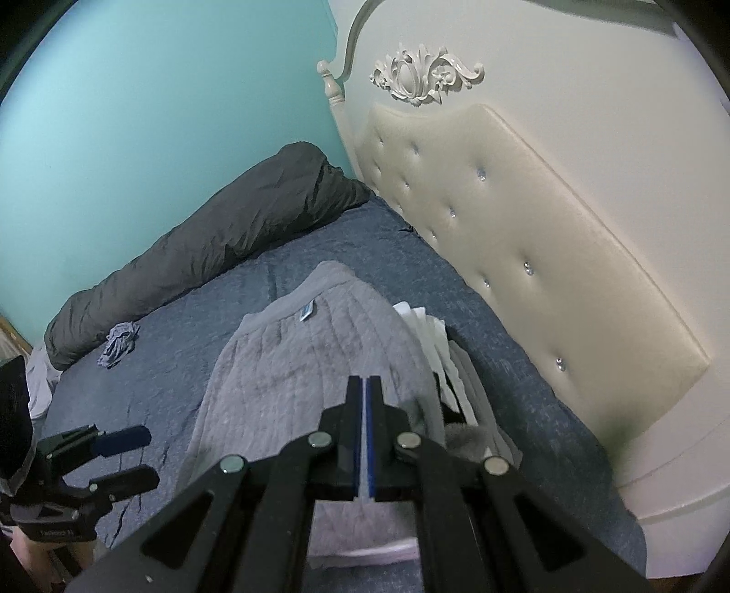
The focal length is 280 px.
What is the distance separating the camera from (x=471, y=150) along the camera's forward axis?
306 millimetres

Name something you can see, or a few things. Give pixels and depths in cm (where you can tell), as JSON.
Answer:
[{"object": "small crumpled grey-blue cloth", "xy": [119, 344]}, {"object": "dark grey rolled duvet", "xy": [205, 255], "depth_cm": 85.1}, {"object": "grey garment", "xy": [296, 379], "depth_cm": 19.5}]

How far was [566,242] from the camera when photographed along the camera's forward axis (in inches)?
8.79

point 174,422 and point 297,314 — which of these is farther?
point 174,422

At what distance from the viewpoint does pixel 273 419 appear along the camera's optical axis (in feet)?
0.58

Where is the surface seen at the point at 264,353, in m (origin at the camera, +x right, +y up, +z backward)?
(-0.086, -0.034, -0.229)

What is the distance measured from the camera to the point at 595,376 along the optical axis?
0.766ft

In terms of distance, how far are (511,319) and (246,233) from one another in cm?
79.9

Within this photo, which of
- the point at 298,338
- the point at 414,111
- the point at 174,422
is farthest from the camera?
the point at 174,422

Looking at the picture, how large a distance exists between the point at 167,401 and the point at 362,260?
2.042 ft

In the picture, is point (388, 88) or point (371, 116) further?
point (371, 116)

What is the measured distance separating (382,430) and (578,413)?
34.5 centimetres

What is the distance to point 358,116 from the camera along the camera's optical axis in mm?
697

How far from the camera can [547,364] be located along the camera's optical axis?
0.33 metres

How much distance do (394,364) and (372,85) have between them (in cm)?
63.3

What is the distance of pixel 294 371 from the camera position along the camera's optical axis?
201 mm

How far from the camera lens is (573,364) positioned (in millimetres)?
270

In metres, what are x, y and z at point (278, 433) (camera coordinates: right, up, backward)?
(-0.057, -0.078, -0.168)
